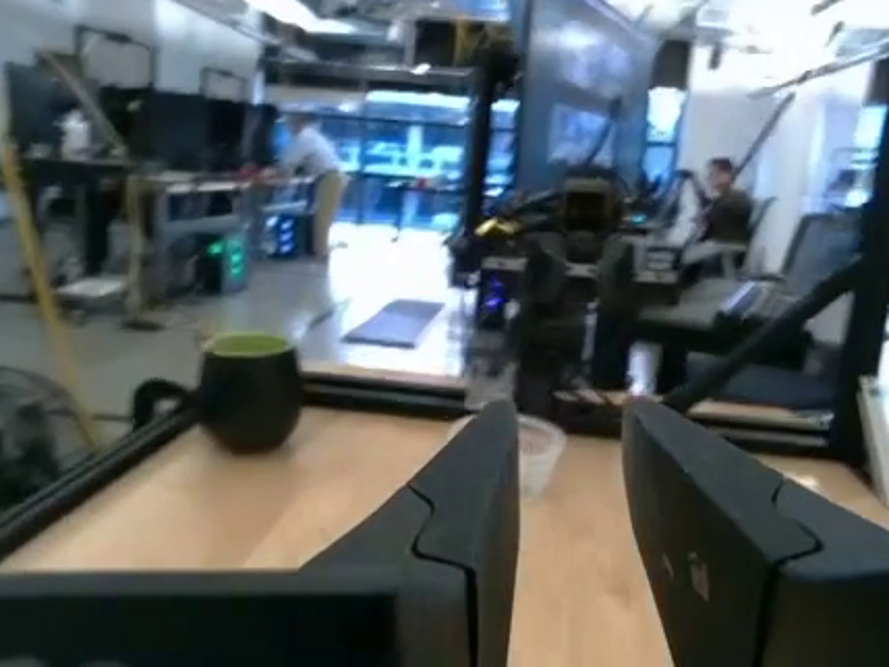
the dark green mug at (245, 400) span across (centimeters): 10.0
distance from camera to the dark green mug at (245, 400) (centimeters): 62.7
